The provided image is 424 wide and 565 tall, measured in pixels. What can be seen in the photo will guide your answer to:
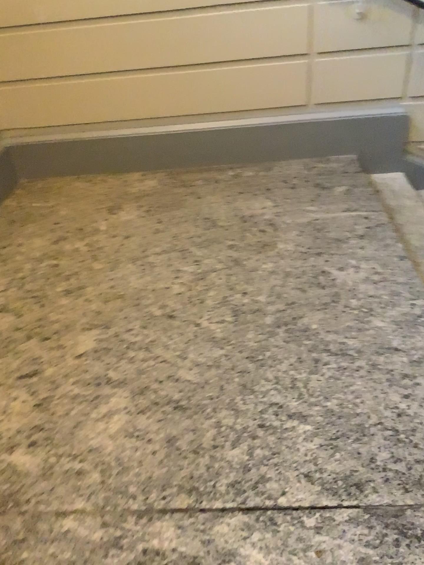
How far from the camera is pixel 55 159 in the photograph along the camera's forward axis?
3264 mm

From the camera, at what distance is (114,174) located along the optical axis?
3.29m

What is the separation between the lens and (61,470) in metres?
1.52

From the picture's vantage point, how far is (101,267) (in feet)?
7.90

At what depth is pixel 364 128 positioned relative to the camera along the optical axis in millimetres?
3084

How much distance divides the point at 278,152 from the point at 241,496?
2351mm

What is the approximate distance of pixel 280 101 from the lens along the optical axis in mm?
3037

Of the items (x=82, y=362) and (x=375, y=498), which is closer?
(x=375, y=498)

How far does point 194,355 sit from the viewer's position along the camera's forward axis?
1860mm

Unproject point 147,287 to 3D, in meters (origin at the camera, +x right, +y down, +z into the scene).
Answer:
(-0.30, 0.05, 2.24)

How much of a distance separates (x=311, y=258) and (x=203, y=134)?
1327 millimetres

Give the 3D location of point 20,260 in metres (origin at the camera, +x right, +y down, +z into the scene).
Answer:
(-1.02, -0.09, 2.53)

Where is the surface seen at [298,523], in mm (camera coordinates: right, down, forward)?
(242, 685, 1312)

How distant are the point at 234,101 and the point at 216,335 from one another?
1770 mm

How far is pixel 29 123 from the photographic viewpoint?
10.4ft

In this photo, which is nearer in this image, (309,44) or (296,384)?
(296,384)

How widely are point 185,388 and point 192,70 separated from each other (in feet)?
6.81

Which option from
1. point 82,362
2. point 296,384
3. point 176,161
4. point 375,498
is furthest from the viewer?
point 176,161

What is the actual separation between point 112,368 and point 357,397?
0.92 meters

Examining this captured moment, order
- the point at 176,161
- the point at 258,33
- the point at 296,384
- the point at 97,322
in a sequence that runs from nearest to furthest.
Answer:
the point at 296,384 < the point at 97,322 < the point at 258,33 < the point at 176,161

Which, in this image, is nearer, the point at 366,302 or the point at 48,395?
the point at 48,395

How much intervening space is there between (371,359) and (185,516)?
864 mm

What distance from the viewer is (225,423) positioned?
1.60m
